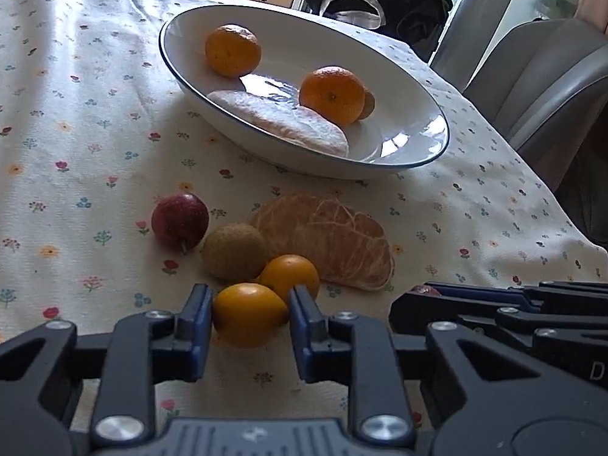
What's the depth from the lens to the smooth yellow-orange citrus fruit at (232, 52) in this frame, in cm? 30.3 centimetres
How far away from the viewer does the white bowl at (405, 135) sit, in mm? 315 millimetres
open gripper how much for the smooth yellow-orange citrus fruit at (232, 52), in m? 0.038 metres
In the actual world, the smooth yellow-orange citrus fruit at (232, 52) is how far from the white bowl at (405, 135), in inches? 5.4 inches
